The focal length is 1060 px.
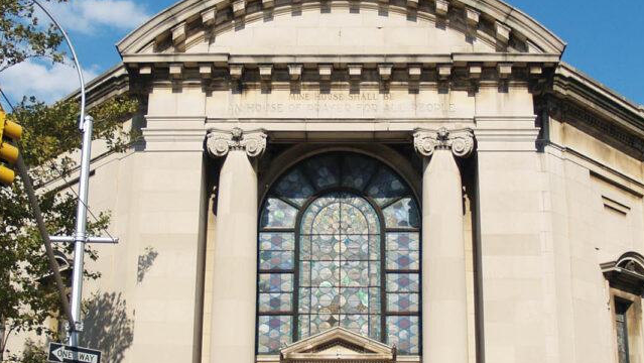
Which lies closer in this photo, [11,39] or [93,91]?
[11,39]

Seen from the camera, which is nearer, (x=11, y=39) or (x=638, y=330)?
(x=11, y=39)

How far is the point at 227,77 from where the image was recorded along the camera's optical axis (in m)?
27.2

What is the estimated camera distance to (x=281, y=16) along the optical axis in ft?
92.1

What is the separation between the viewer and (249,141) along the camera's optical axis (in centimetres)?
2661

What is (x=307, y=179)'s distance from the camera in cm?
2852

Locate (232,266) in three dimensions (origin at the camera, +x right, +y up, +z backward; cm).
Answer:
(-217, -207, -2566)

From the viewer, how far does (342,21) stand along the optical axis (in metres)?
28.0

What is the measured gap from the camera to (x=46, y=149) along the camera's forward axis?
74.3 feet

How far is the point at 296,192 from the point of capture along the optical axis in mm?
28428

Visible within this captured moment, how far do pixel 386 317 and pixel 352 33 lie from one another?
7.47m

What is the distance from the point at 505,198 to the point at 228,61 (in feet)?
25.5

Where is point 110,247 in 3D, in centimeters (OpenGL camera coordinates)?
(-555, -173, -2774)

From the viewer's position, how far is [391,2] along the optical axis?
92.1 feet

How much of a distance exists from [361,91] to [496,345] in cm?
724

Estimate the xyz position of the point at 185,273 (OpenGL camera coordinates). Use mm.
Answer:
(-3323, -2253, -25858)

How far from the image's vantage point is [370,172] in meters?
28.6

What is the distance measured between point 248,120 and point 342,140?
2.51m

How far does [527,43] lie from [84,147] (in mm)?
13229

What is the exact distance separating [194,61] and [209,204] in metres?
3.76
